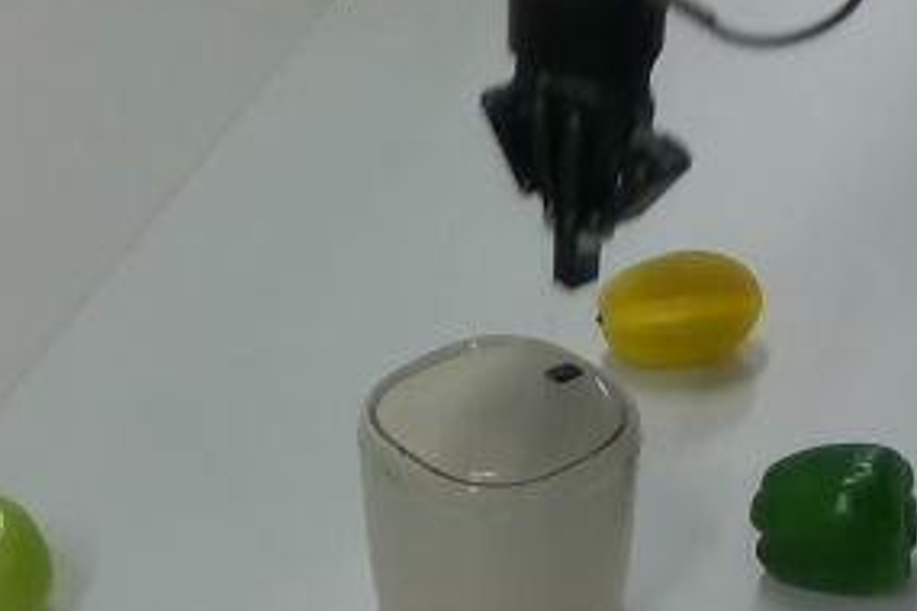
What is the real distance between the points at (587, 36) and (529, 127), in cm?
10.2
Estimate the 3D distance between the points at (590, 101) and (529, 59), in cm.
3.8
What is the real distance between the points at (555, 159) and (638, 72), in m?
0.071
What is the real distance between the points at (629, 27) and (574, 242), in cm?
12.7
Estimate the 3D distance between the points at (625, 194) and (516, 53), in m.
0.084
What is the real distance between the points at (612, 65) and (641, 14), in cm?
2.6
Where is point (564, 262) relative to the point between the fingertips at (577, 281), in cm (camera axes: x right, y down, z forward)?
-0.8, -0.9, -1.4
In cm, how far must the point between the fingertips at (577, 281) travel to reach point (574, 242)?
3.1
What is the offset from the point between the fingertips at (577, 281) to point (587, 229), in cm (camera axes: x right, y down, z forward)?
0.0, -2.3, -3.3
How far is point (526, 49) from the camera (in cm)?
91.2
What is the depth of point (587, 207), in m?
0.962
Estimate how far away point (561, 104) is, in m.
0.947
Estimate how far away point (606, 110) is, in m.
0.921
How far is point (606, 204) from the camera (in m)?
0.944
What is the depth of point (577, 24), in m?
0.889
